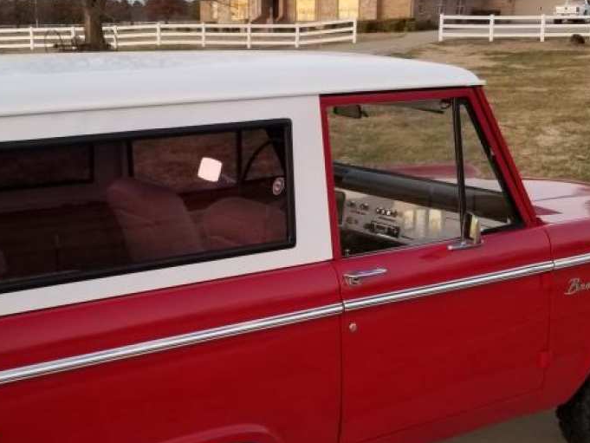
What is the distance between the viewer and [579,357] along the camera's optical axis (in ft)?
12.1

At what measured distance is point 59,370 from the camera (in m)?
2.36

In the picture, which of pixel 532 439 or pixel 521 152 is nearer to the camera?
pixel 532 439

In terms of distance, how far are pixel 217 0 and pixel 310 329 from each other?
5613 cm

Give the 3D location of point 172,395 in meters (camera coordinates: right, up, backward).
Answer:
(-0.35, -0.50, -2.57)

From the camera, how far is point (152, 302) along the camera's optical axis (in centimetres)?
254

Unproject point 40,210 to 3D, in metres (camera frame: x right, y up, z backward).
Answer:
(-0.70, 0.03, -2.49)

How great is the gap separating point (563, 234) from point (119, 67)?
1.78 m

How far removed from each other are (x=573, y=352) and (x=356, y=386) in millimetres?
1103

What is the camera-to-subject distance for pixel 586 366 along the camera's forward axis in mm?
3727

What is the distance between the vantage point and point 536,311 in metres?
3.46

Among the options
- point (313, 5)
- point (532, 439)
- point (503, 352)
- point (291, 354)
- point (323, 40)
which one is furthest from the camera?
point (313, 5)

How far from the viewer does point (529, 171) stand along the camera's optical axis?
1170 cm

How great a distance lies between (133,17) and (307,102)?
2795 inches

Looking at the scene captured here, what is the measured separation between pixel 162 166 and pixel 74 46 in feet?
107

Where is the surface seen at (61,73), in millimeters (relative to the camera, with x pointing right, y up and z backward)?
(-680, 431, -2652)

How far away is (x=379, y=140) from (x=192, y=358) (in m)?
1.44

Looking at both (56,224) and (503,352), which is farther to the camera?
(503,352)

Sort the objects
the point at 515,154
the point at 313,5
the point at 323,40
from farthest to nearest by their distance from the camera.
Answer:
1. the point at 313,5
2. the point at 323,40
3. the point at 515,154

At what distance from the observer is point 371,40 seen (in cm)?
3853

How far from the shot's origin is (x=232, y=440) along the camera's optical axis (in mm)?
2699

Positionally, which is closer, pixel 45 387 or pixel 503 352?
pixel 45 387

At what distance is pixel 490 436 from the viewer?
442cm
